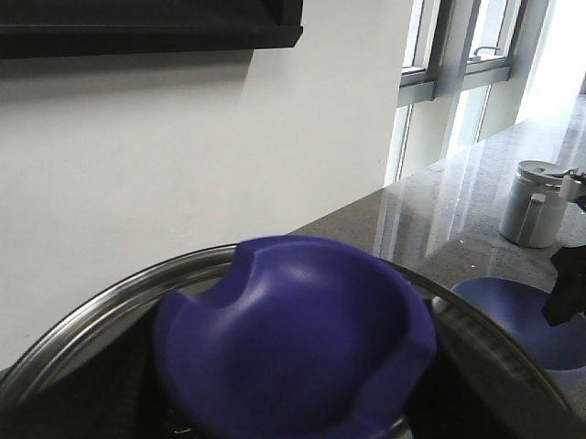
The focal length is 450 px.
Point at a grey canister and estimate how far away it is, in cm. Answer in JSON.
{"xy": [536, 208], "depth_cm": 71.0}
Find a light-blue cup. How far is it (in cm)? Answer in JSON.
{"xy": [514, 304], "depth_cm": 53.3}
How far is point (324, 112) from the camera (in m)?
0.698
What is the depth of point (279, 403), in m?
0.081
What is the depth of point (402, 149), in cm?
181.0
